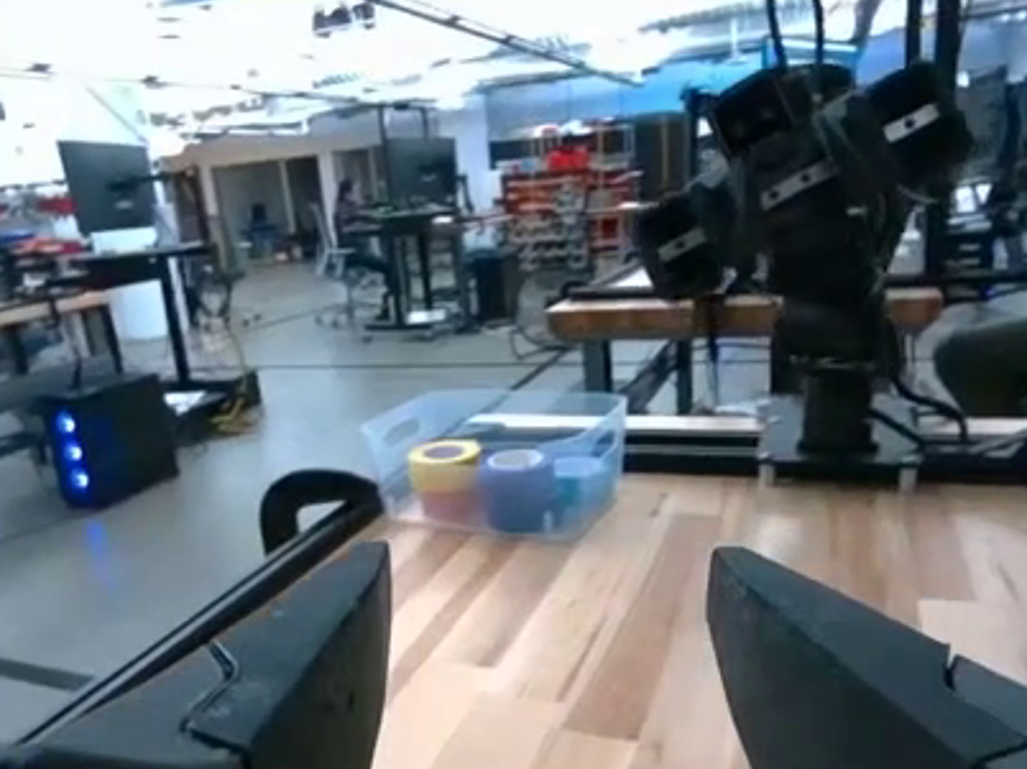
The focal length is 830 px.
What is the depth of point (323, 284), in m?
5.639
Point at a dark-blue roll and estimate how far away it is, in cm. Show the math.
Position in the image: (517, 471)
Opposite edges: (484, 491), (555, 491)
Size in pixels = 555 − 484 = 71 px
True size ≈ 5.8 cm
Distance from the camera = focal length × true size ÷ size in pixels = 830 × 5.8 ÷ 71 = 67.8 cm
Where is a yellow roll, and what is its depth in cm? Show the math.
Position in the image: (443, 461)
Opposite edges: (410, 466), (479, 466)
Size in pixels = 479 − 410 = 69 px
True size ≈ 5.7 cm
Distance from the camera = focal length × true size ÷ size in pixels = 830 × 5.7 ÷ 69 = 68.6 cm
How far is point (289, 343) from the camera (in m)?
5.436
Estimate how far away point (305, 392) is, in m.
4.897
